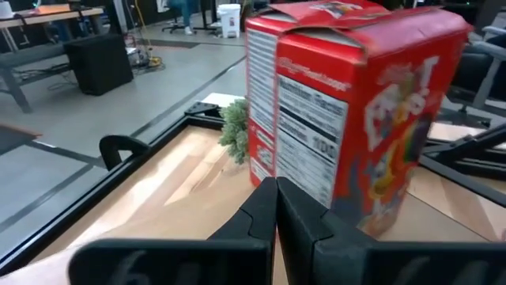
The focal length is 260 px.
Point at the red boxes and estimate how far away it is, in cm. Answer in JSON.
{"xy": [340, 111], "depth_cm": 9.8}
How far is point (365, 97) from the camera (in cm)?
9.5
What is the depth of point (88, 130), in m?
2.366
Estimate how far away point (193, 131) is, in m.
0.571
